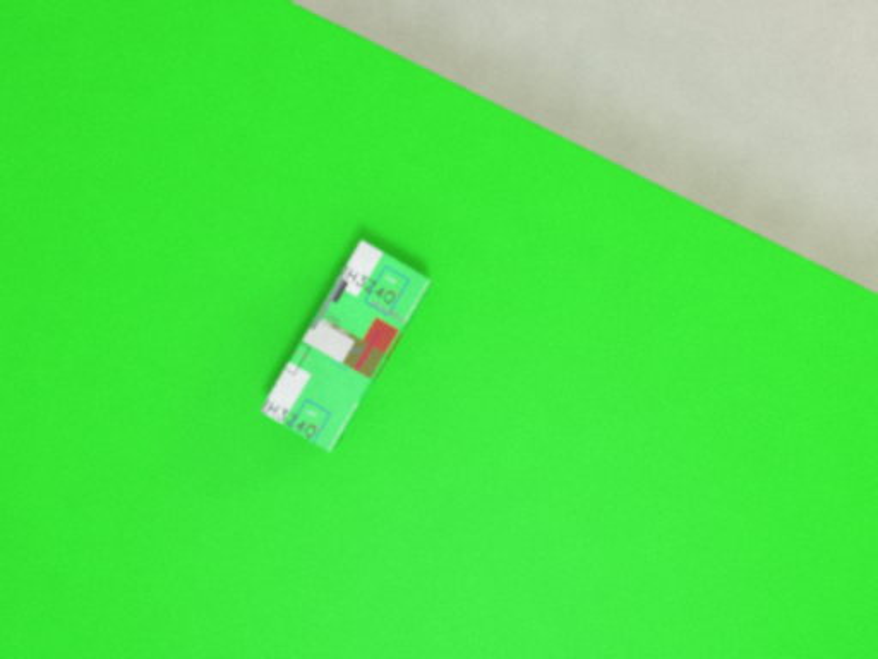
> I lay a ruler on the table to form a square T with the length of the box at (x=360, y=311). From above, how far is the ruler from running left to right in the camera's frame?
approx. 31 deg
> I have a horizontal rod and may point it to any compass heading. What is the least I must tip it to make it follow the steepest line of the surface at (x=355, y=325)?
approx. 0 deg
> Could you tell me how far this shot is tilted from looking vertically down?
approx. 3 deg
